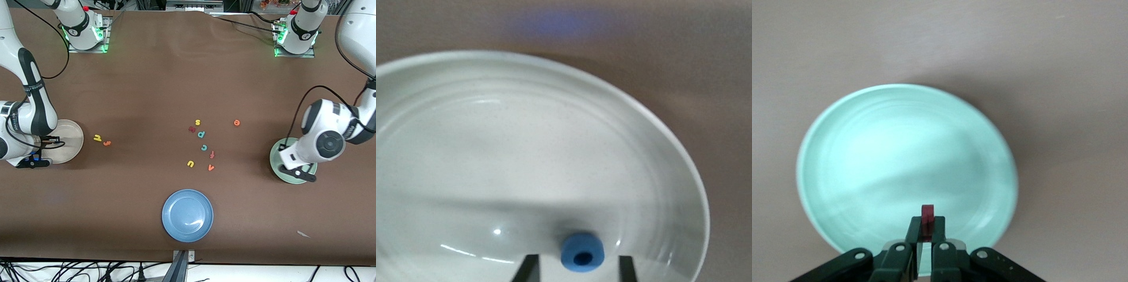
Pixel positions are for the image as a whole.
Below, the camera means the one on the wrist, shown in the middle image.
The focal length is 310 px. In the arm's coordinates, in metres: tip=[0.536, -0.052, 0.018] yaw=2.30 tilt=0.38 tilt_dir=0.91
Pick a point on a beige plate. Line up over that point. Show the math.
Beige plate: pixel (416, 113)
Spot straight below the gripper: (579, 256)
Gap right in the image ≈ -0.066 m
Gap up in the image ≈ 0.087 m
Image right, in the arm's axes = (cos(yaw), sin(yaw)) = (cos(2.30), sin(2.30)) = (-0.666, 0.746)
Image up, in the arm's axes = (-sin(yaw), cos(yaw)) = (-0.746, -0.666)
Move = gap right * image right + gap up * image up = -0.066 * (-0.666, 0.746) + 0.087 * (-0.746, -0.666) = (-0.021, -0.107) m
Goal = tip + move = (0.536, -0.052) + (-0.021, -0.107) = (0.515, -0.159) m
Distance to move = sqrt((-0.021)^2 + (-0.107)^2) = 0.109 m
Lined up already (within 0.02 m)? 0.109 >= 0.02, so no
